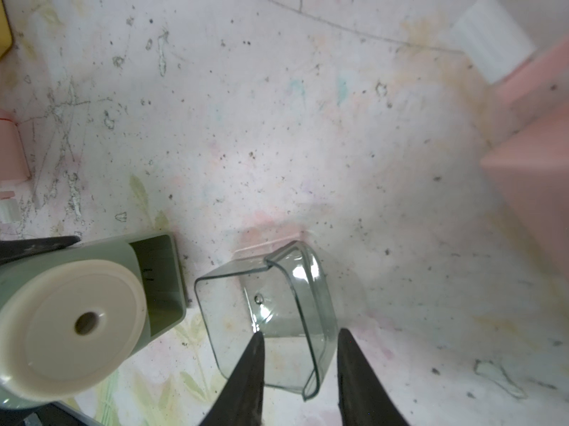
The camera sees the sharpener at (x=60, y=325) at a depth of 4.2 inches.
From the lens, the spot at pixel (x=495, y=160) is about 3.1 inches away.
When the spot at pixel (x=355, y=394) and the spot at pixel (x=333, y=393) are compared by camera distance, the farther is the spot at pixel (x=333, y=393).
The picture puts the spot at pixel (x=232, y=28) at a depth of 4.6 inches.
